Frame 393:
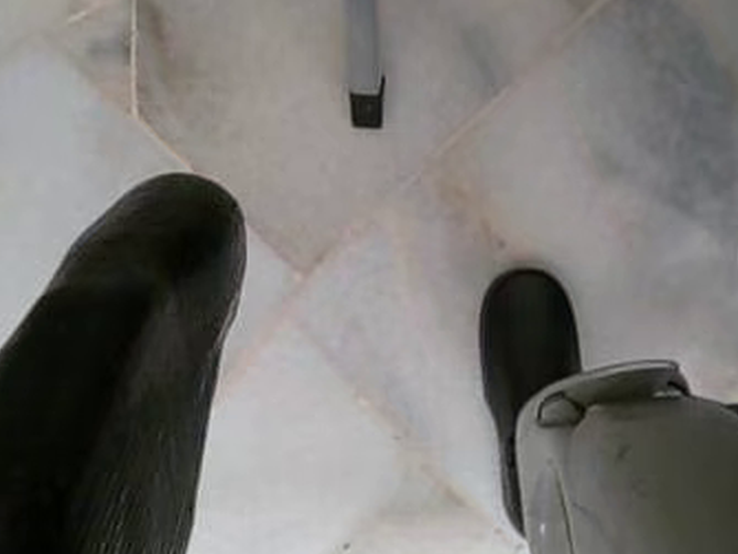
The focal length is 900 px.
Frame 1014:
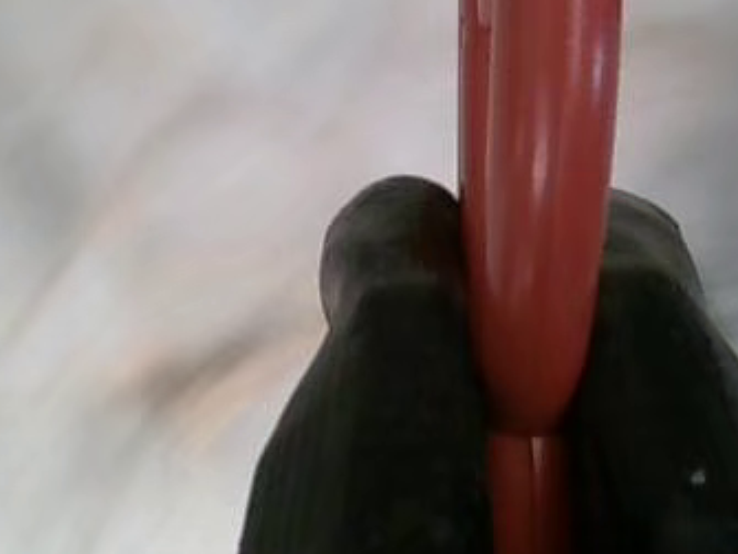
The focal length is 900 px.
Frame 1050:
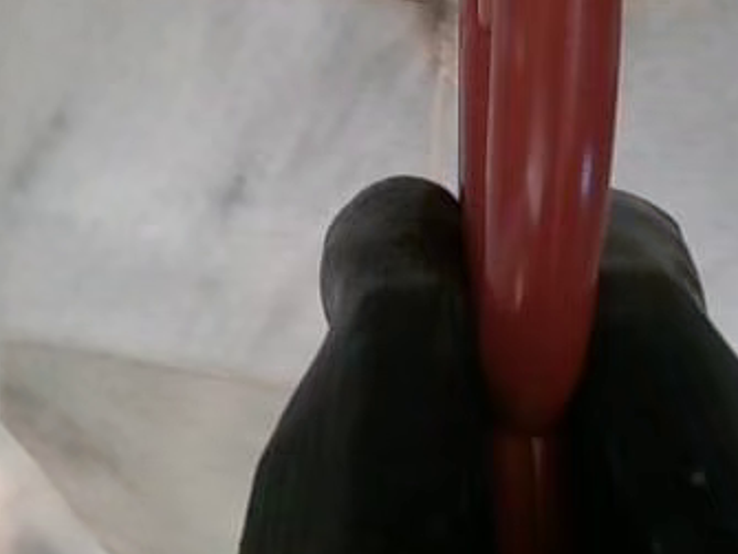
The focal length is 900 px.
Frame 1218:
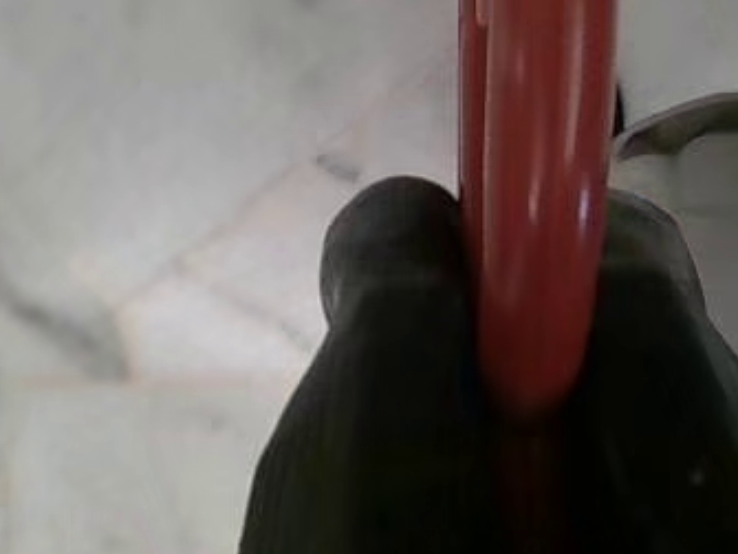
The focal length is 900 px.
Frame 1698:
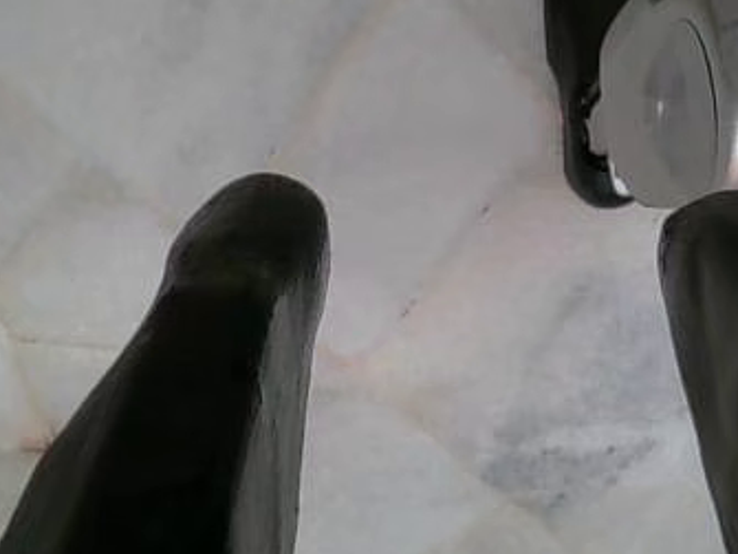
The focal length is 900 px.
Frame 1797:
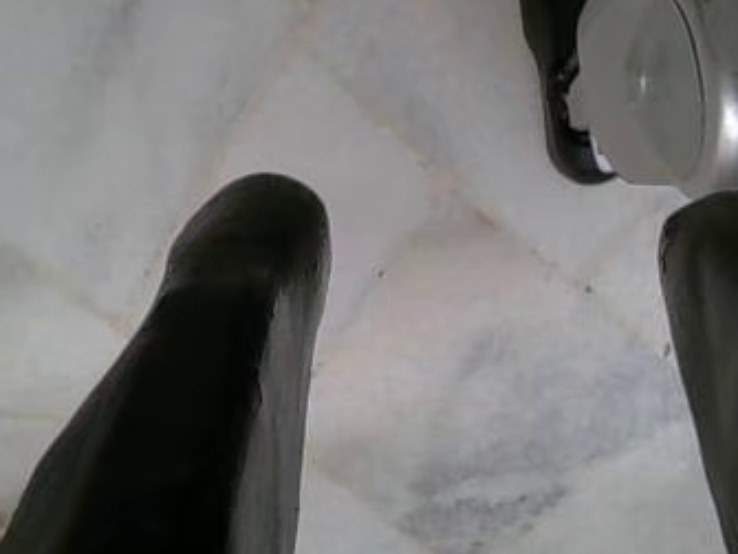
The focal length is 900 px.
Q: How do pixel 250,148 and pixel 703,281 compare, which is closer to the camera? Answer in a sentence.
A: Pixel 703,281 is nearer.
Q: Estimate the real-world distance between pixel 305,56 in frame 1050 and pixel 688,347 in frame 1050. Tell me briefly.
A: ~24.6 inches
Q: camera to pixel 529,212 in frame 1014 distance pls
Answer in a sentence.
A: I'd estimate 2.4 inches.
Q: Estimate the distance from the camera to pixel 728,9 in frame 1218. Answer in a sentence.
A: It's roughly 22.4 inches from the lens.
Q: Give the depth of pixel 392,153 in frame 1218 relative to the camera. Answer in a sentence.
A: The depth is 24.9 inches.
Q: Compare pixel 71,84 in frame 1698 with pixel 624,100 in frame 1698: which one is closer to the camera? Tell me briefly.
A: Closer: pixel 624,100 in frame 1698
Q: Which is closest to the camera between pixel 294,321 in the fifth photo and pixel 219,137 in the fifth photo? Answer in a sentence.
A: The closer one is pixel 294,321 in the fifth photo.
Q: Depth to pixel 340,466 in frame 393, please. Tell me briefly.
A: Approximately 26.2 inches.
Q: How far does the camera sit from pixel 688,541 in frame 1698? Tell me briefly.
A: About 27.9 inches from the camera.
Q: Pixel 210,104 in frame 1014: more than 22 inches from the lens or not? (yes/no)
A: Yes.
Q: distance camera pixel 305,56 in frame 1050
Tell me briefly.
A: 26.0 inches.
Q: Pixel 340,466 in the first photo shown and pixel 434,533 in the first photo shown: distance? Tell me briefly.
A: About 3.3 inches, straight-line.
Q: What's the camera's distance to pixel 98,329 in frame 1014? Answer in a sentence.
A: I'd say 28.9 inches.
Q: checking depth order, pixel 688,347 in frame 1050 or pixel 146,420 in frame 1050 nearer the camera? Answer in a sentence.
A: The closer one is pixel 688,347 in frame 1050.
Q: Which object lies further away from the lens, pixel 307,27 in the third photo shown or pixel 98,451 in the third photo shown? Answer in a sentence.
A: Pixel 98,451 in the third photo shown is farther.
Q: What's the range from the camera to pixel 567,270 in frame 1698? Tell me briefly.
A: Roughly 25.2 inches.
